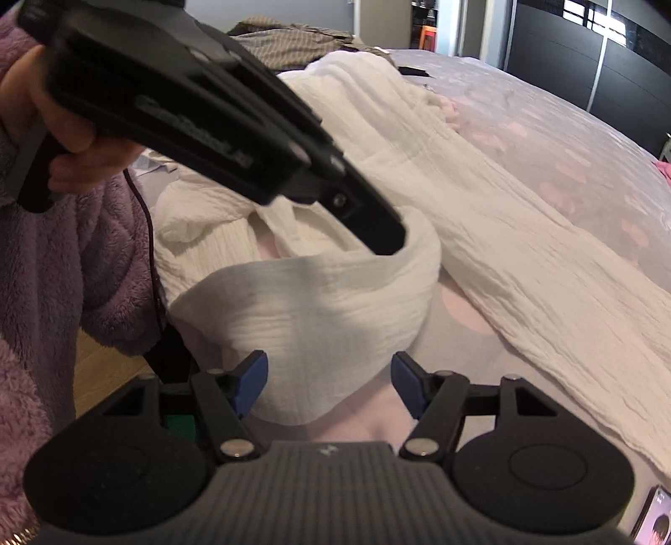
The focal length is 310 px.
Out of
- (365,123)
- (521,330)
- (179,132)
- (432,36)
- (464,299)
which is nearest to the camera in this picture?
(179,132)

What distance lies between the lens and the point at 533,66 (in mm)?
1593

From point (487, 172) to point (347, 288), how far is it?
29.8cm

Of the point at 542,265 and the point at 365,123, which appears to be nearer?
the point at 542,265

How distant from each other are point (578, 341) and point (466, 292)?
126 mm

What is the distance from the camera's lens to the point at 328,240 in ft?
0.958

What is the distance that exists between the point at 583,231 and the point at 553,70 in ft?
7.625

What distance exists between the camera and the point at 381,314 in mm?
204

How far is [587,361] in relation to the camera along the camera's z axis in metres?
0.208

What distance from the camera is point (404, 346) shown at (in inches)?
8.42

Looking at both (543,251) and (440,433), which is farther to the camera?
(543,251)

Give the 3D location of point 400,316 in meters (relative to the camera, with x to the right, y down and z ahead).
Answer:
(0.047, 0.023, 0.210)

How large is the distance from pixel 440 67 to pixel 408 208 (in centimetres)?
116.1

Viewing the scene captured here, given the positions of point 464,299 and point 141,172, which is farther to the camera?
point 141,172

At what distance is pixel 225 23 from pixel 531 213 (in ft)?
6.431

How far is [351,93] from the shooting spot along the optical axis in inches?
14.25

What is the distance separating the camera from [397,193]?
0.267 meters

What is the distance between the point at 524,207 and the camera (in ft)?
1.147

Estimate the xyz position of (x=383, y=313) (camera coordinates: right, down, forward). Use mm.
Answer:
(35, 20, 205)

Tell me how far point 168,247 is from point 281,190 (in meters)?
0.258

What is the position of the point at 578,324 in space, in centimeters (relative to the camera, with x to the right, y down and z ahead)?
(24.6, 4.2, 23.8)

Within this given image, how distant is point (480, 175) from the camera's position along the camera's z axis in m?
0.365

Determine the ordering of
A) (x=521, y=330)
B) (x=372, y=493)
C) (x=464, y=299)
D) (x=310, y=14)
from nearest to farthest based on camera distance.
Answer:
(x=372, y=493)
(x=521, y=330)
(x=464, y=299)
(x=310, y=14)
